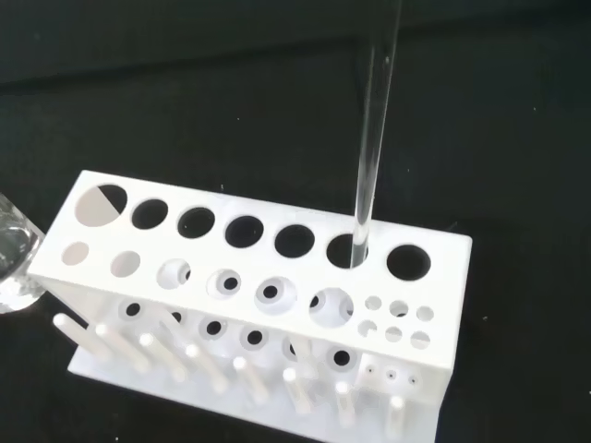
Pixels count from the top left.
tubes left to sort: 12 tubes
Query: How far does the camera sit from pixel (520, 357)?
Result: 0.339m
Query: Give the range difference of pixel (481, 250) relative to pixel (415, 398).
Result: 0.062m
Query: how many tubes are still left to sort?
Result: there are 12 tubes left to sort.
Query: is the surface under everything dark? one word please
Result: yes
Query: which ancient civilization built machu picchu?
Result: machu picchu was built by the inca.
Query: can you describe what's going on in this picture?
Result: a white plastic rack with round holes and a row of pegs sits on a black surface. a thin clear glass piece stands upright in one of the back holes, and part of a clear glass container shows at the left edge.
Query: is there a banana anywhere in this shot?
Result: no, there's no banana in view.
